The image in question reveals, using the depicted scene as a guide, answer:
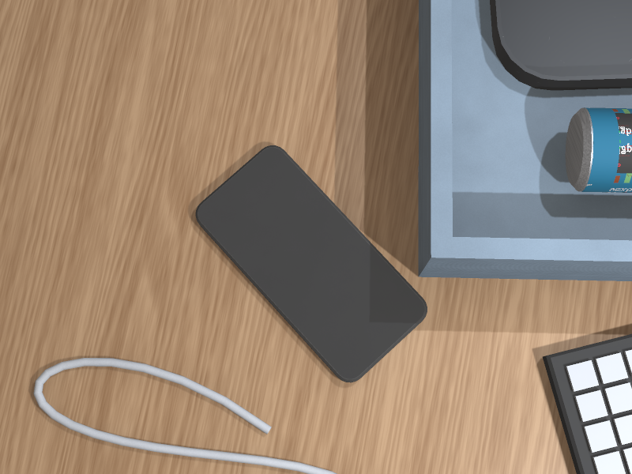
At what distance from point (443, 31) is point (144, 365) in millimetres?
278

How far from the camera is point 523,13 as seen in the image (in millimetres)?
666

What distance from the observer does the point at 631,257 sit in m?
0.564

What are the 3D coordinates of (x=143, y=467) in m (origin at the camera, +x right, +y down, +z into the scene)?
(-0.108, 0.145, 0.616)

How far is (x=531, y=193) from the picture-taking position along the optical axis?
645mm

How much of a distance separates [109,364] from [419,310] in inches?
7.89

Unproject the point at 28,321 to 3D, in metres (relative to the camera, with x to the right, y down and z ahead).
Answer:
(-0.186, 0.055, 0.633)

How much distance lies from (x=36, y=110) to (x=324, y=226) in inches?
8.26

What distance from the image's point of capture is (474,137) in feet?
2.140

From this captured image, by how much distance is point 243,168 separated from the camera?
644 mm

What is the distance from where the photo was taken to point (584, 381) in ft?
1.995

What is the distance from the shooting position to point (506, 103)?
0.657 metres

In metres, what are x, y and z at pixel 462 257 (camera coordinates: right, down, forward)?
(0.084, 0.012, 0.564)

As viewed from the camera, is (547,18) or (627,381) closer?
(627,381)

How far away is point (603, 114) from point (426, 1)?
0.131 meters

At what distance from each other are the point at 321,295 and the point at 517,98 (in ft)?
0.614

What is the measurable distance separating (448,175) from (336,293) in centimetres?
11.1

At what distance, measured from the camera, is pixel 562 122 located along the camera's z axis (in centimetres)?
65.4

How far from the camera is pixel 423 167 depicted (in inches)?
24.47
